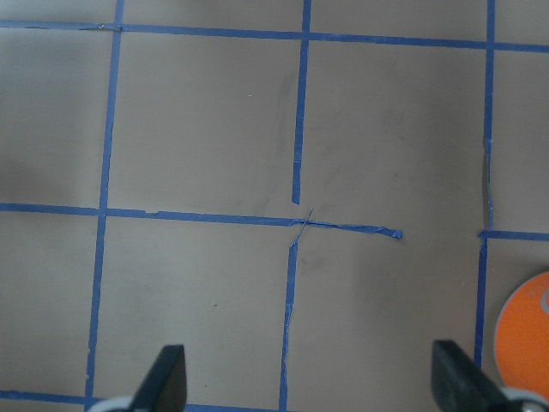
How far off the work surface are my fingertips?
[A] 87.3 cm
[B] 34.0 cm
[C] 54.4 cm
[B]
